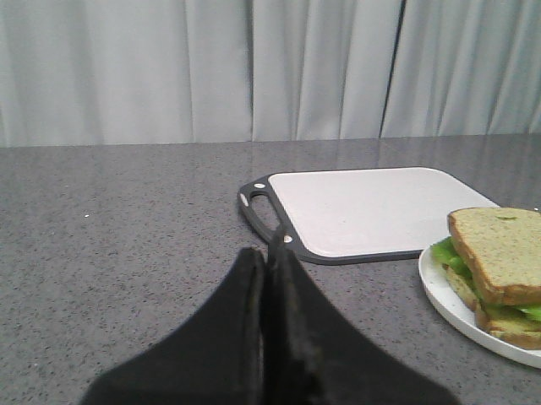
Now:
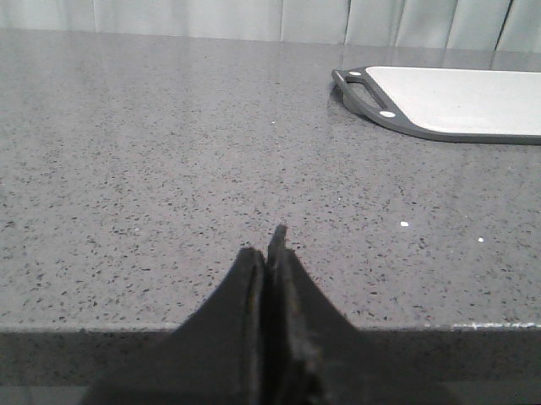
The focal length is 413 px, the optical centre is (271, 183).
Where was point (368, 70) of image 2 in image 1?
[270, 180]
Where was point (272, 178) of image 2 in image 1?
hidden
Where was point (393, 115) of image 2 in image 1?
[290, 239]
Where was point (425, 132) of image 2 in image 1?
[316, 257]
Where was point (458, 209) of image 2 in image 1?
hidden
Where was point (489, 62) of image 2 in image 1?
[375, 155]
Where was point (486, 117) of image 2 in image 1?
[365, 233]
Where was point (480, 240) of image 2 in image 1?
hidden
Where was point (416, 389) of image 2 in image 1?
on the gripper
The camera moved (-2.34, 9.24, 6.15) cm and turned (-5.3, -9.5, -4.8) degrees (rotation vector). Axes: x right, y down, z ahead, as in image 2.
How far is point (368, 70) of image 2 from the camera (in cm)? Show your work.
In image 1: (270, 180)
Lens distortion: small
Corrected for the turn = (270, 180) rotated by (5.3, 9.5, 4.8) degrees = (341, 144)
Disparity in y = 144 - 70 = 74 px
Pixels from centre = 144 - 183 = -39 px
Depth = (focal length · move down - pixels from centre · move ahead) / disparity = (413 · 9.24 - (-39) · 6.15) / 74 = (3816.12 - (-239.85)) / 74 = 4055.97 / 74 = 54.8 cm
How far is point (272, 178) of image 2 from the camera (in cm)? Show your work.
In image 1: hidden, so can't triangulate
Depth by eye ≈ 29.7 cm
